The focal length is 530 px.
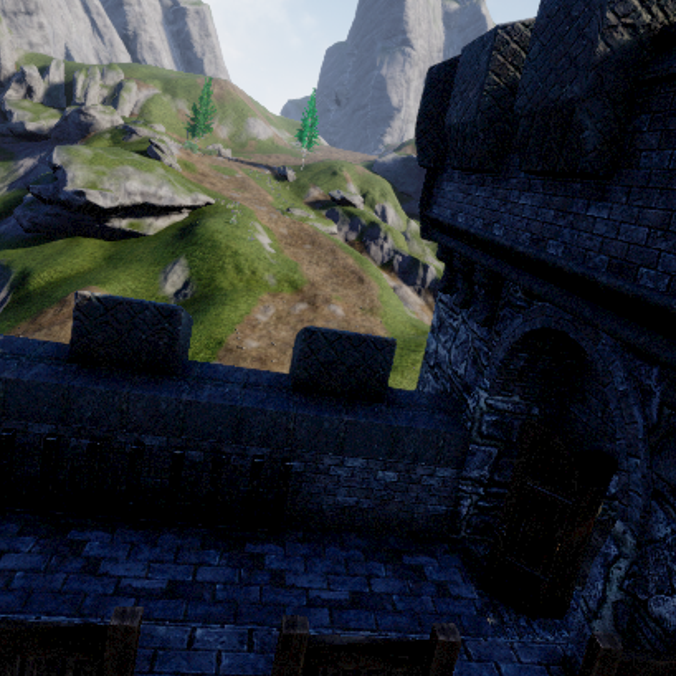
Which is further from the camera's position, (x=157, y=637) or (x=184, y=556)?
(x=184, y=556)

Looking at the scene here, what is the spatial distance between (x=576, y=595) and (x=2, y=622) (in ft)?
25.0

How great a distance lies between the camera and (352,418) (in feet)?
23.9

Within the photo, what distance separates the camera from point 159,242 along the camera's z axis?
4424 cm

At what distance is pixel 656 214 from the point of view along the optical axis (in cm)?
383

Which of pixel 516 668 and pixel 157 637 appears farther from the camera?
pixel 516 668

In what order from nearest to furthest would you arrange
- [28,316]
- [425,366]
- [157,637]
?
[157,637] → [425,366] → [28,316]

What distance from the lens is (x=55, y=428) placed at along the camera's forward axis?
6907mm

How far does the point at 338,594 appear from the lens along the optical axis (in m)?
6.72

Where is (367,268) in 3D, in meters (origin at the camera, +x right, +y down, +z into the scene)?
(2.81, -6.49, 47.55)

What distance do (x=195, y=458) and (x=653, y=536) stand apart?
525 centimetres

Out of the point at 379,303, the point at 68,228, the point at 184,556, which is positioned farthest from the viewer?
the point at 68,228

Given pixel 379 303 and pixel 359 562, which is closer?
pixel 359 562

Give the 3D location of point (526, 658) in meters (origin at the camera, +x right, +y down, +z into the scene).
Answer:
(1.68, 2.79, 4.95)

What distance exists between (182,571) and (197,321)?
98.4ft

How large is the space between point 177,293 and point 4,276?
13733 mm

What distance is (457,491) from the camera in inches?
307

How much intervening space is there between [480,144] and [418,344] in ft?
101

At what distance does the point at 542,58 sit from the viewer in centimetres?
484

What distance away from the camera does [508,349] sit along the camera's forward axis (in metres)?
6.89

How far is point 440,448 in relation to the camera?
7.54m

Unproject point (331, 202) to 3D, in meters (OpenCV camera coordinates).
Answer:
(-0.71, -17.28, 65.16)

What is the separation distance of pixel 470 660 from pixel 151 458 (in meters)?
4.40
